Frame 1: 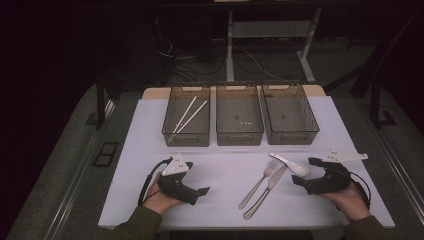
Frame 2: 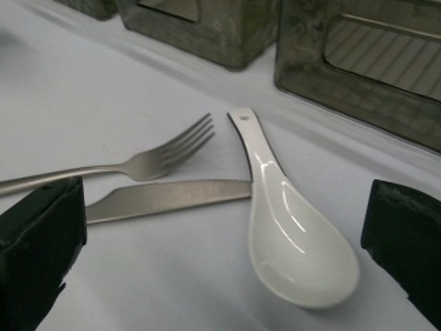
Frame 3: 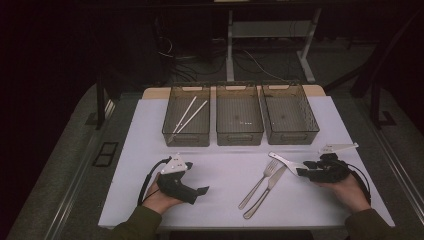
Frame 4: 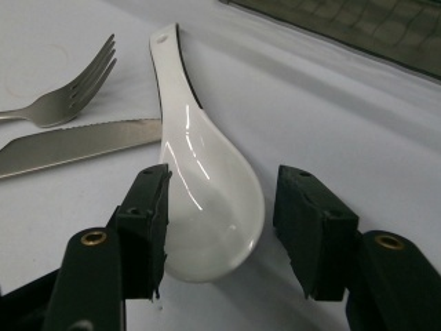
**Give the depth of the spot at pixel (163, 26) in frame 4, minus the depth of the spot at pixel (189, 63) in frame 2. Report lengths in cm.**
-8.2 centimetres

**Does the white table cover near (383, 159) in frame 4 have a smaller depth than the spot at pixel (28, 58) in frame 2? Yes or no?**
yes

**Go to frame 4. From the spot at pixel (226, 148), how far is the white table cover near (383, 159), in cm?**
6.5 centimetres

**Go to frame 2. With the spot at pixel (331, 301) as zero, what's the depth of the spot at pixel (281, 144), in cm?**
6.7 centimetres

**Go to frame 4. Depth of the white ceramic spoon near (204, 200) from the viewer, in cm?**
9.4 centimetres

